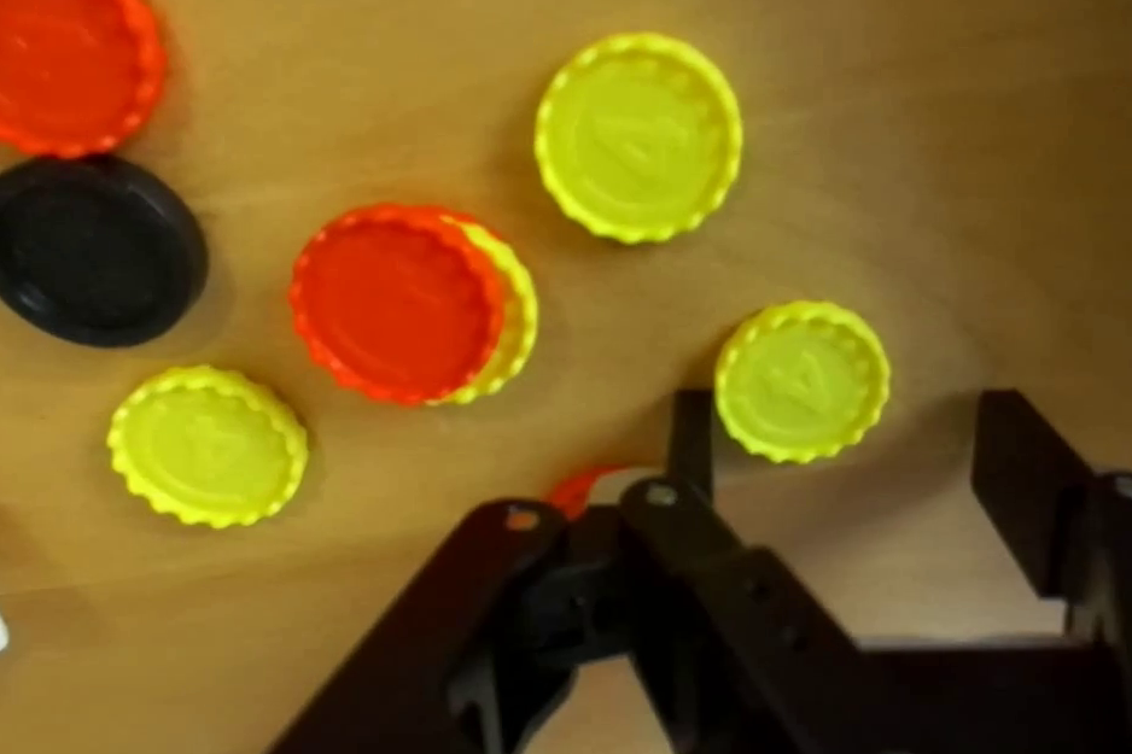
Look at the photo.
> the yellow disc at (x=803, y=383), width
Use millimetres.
Just about 32 mm.
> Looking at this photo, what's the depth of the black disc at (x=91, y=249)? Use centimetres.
Close to 13.7 cm.
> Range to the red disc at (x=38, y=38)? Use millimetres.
It's 123 mm away.
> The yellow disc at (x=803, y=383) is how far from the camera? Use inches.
About 6.3 in from the camera.
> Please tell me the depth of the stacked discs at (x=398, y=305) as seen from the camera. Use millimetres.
Roughly 137 mm.
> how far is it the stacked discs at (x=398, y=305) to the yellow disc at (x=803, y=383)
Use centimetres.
The distance is about 7.0 cm.
